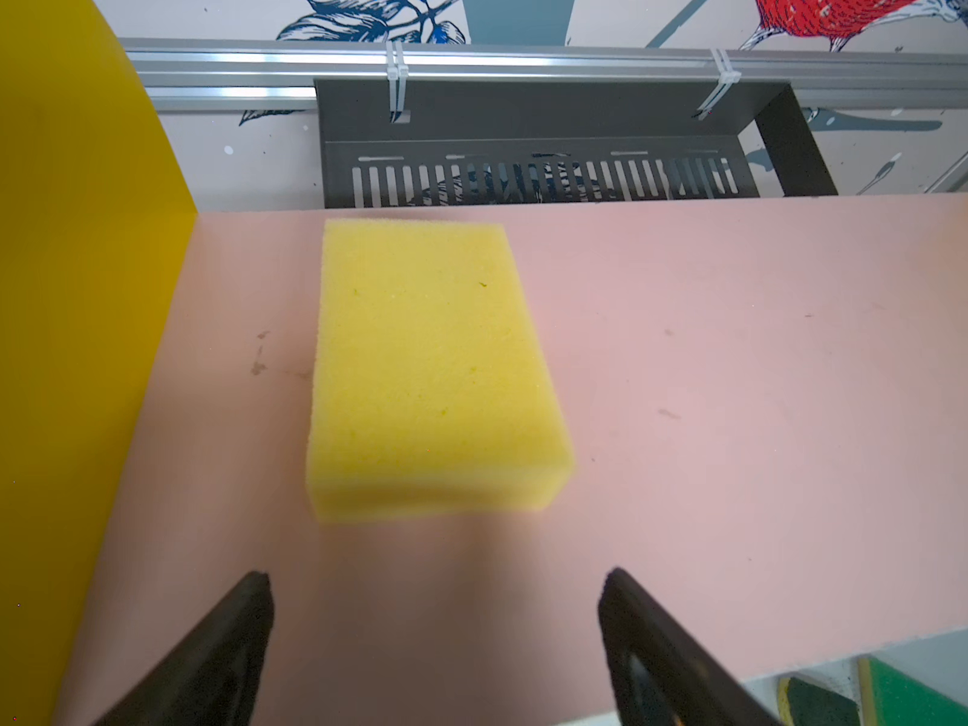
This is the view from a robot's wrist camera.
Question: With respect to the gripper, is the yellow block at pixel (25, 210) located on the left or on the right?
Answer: Left

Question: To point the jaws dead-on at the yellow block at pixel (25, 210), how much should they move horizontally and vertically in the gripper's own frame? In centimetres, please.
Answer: 9.5 cm left, 7.3 cm up

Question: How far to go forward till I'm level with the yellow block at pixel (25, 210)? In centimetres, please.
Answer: 3.7 cm

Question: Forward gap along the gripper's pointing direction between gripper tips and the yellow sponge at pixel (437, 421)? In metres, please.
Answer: 0.029 m

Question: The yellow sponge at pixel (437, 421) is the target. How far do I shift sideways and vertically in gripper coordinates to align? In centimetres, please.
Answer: 0.1 cm right, 2.3 cm up

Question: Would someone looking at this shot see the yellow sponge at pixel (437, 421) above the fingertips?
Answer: Yes

